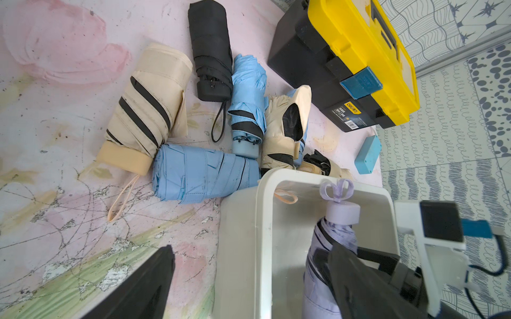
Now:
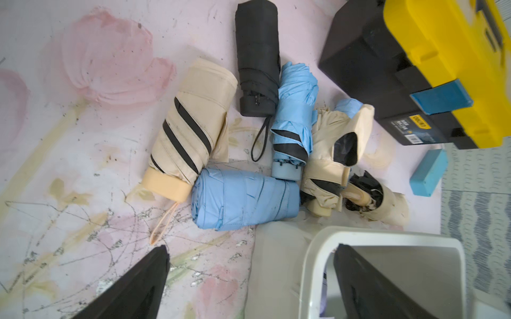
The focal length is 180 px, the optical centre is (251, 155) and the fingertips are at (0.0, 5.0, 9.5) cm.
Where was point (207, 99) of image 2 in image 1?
[163, 76]
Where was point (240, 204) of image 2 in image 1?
[201, 173]
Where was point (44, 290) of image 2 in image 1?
out of view
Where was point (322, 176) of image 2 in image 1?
[277, 149]
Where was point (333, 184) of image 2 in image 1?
[286, 156]
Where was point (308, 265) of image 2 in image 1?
[259, 195]
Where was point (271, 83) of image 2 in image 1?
[224, 69]
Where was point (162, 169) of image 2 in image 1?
[119, 141]
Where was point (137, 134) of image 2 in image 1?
[91, 113]
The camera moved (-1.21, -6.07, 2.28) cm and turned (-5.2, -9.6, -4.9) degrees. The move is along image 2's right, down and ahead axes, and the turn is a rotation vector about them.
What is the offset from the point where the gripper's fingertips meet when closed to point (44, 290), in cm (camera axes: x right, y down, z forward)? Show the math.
Match in image 1: out of view, so can't triangulate
Depth by eye ≈ 17.8 cm
Right of the camera ≈ -20.6 cm
Down from the camera ≈ 12.6 cm
Offset = (right, down, depth) − fingertips = (-20.6, 12.6, 17.8) − (0.0, 5.0, 9.5) = (-20.6, 7.6, 8.3) cm
Between the fingers? no
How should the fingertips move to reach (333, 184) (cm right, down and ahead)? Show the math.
Match in image 1: (286, 156)
Lens distortion: small
With the camera's turn undone = (286, 156) rotated by (5.2, 9.6, 4.9) degrees = (319, 144)
Parallax in y = 144 − 184 = -40 px
Pixels from centre = 144 − 155 = -11 px
Depth = (focal length × move down − pixels from centre × move ahead) ÷ parallax = (180 × (-6.07) − (-11) × 2.28) ÷ (-40) = (-1092.6 − (-25.08)) ÷ (-40) = -1067.52 ÷ (-40) = 26.7 cm
Right of the camera ≈ 12.2 cm
Down from the camera ≈ 4.1 cm
Offset = (right, down, depth) − fingertips = (12.2, 4.1, 26.7) − (0.0, 5.0, 9.5) = (12.2, -0.9, 17.2) cm
Between the fingers? no
